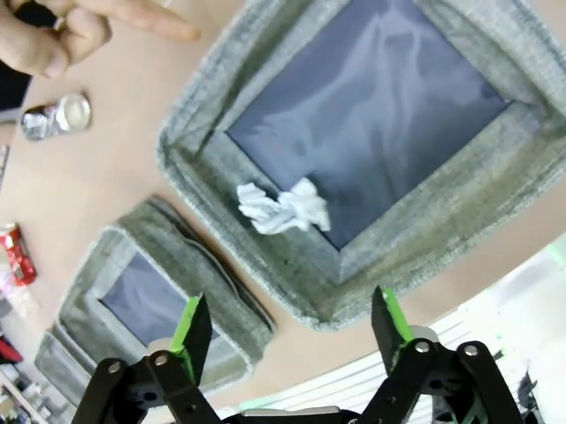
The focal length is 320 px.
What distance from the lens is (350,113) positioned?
262 mm

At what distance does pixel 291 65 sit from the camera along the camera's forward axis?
258 millimetres

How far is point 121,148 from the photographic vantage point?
35.1cm

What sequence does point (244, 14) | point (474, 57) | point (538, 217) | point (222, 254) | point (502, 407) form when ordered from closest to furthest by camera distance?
1. point (502, 407)
2. point (244, 14)
3. point (474, 57)
4. point (538, 217)
5. point (222, 254)

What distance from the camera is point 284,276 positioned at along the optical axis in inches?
11.17

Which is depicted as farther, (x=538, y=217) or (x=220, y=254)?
(x=220, y=254)

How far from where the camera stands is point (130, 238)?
11.44 inches

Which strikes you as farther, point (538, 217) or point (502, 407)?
point (538, 217)

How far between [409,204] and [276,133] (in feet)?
0.443

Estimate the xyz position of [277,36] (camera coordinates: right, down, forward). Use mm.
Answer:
(-3, -147, 232)

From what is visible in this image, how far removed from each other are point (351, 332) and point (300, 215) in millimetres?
160

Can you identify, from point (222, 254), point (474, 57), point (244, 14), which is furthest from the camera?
point (222, 254)

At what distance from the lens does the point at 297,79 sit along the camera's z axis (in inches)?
10.31

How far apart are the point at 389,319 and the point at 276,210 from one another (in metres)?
0.198

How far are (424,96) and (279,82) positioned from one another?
126 mm

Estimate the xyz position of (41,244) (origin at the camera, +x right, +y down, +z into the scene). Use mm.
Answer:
(-444, 47, 481)

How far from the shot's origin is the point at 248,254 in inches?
10.50

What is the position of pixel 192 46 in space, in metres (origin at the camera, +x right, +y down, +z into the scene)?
(-0.089, -0.172, 0.283)

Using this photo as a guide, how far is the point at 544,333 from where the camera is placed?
297mm

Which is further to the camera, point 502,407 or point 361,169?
point 361,169

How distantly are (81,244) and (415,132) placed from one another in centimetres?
47.7

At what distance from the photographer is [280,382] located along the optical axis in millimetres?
421

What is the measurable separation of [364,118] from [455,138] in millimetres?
81
